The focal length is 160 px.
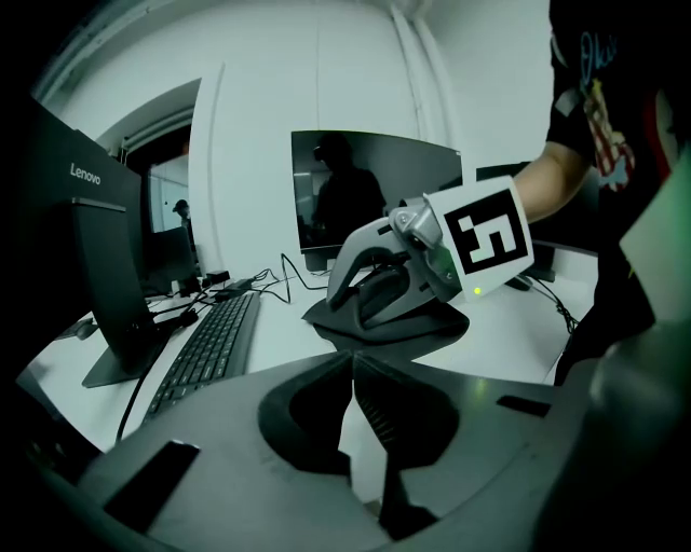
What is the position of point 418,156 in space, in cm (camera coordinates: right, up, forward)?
(23.4, 39.7, 45.7)

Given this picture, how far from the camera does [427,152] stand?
1.502 feet

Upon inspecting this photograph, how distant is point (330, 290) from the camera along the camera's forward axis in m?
0.182

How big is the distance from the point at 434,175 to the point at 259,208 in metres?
0.676

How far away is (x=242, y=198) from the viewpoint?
1.826 ft

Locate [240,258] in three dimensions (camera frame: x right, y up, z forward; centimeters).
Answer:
(-46.0, 6.7, 61.4)

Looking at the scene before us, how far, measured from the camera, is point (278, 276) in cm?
60.6

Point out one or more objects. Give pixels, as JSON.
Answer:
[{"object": "monitor", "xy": [90, 253]}]

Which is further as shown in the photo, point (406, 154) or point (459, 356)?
point (406, 154)

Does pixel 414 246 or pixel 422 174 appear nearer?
pixel 414 246

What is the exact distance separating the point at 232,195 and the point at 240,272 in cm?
32.3

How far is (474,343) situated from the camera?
20.7 centimetres

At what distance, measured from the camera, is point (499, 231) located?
9.0 cm

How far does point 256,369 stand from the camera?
0.192 m

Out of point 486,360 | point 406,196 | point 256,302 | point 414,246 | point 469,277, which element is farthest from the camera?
point 406,196

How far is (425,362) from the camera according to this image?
191mm

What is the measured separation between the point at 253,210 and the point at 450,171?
785 millimetres

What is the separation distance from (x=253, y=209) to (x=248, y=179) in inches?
5.03
